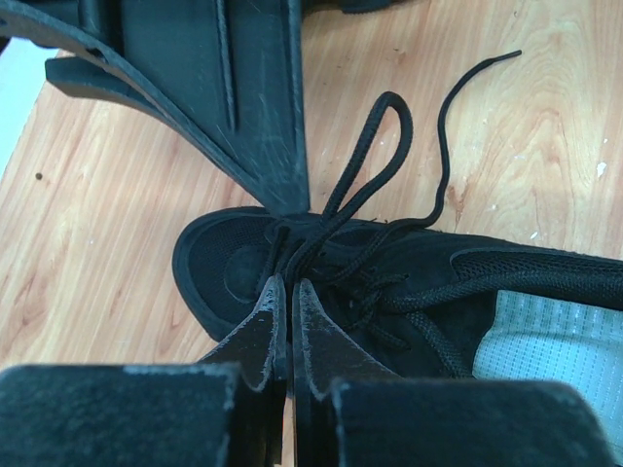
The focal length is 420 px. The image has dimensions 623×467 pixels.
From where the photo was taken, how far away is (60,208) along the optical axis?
0.405m

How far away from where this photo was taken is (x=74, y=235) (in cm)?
38.4

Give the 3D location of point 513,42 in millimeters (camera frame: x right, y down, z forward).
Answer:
(122, -116, 259)

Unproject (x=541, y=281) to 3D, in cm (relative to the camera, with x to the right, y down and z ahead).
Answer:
(7.3, 1.5, 13.6)

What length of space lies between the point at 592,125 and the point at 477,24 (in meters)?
0.099

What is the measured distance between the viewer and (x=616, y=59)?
0.231 metres

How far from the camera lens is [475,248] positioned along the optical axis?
0.144 meters

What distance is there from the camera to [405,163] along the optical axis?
265 mm

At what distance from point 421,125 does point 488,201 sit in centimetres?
6.6

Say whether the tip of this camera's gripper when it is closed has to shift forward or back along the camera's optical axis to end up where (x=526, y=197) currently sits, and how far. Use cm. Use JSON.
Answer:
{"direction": "forward", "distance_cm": 8.0}

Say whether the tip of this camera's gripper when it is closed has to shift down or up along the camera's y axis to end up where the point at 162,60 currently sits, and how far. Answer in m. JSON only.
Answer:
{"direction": "up", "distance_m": 0.075}

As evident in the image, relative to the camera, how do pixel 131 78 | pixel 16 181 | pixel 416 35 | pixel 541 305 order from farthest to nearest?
pixel 16 181
pixel 416 35
pixel 541 305
pixel 131 78

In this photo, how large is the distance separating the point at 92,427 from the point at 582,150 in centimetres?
25.7

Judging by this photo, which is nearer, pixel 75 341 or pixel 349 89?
pixel 349 89

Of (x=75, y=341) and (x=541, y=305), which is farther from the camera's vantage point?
(x=75, y=341)

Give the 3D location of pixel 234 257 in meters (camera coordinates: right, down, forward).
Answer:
(-0.039, 0.012, 0.210)

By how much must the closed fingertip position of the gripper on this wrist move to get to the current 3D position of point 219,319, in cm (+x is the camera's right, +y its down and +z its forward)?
(-4.0, 2.5, 6.5)

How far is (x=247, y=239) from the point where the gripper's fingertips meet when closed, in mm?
69

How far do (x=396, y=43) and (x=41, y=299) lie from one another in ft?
1.229

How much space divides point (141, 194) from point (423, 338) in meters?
0.299

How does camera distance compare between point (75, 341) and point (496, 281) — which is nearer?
point (496, 281)

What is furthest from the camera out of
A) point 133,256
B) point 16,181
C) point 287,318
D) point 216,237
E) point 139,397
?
point 16,181

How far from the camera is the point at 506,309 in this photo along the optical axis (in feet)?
0.540

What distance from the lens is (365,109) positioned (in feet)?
0.950

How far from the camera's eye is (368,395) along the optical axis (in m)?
0.033

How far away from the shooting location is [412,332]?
0.136m
